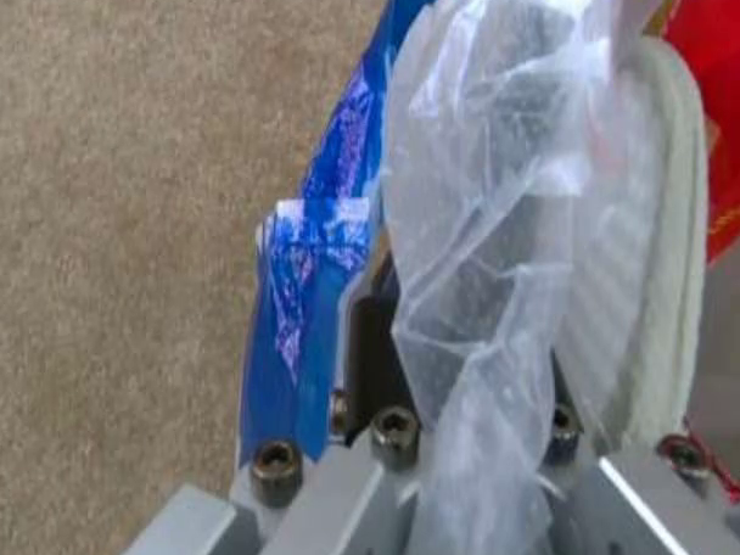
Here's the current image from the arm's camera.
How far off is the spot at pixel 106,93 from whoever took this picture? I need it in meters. Looks like 0.413 m.
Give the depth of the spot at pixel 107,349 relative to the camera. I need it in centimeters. Approximately 36.1 cm.
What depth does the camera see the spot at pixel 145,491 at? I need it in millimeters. About 340 mm from the camera.
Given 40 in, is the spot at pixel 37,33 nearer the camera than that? Yep
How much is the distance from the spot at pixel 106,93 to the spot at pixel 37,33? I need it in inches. roughly 2.4 in
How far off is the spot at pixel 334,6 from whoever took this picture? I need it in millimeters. It's about 470 mm away.
